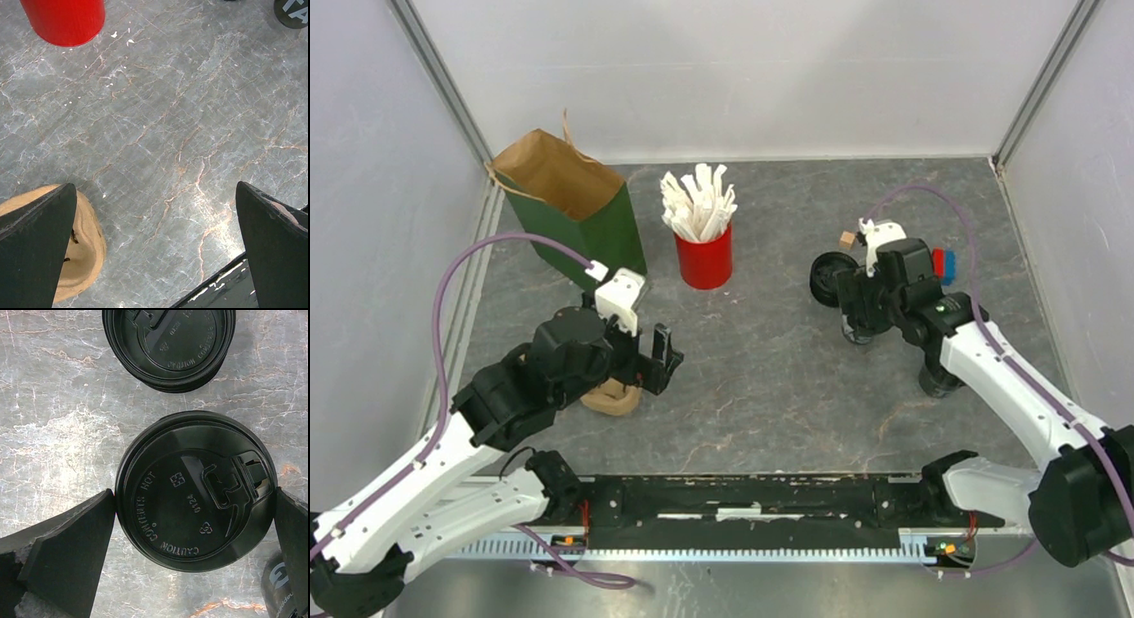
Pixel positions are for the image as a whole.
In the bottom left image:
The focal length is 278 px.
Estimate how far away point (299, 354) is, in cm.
26.5
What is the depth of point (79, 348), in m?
0.25
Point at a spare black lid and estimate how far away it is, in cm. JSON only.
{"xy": [169, 339], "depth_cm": 20.6}
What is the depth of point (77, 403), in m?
0.26
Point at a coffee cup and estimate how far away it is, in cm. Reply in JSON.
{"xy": [195, 496], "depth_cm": 14.0}
